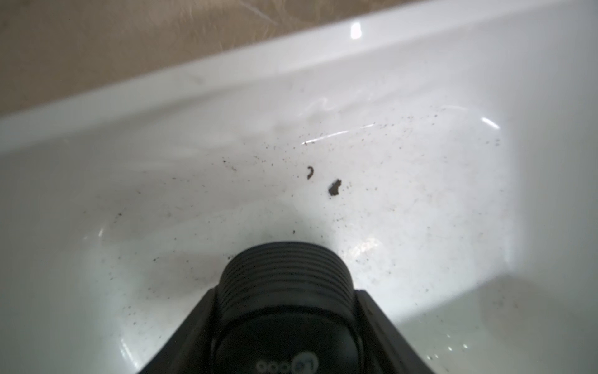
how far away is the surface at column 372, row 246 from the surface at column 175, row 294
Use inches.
approximately 3.9 in
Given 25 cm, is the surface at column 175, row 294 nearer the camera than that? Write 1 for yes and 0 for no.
1
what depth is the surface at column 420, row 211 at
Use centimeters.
approximately 10.6 cm
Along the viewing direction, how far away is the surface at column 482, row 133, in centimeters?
approximately 10.3 cm
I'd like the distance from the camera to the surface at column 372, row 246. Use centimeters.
approximately 10.7 cm
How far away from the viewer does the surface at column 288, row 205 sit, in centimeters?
approximately 10.0 cm
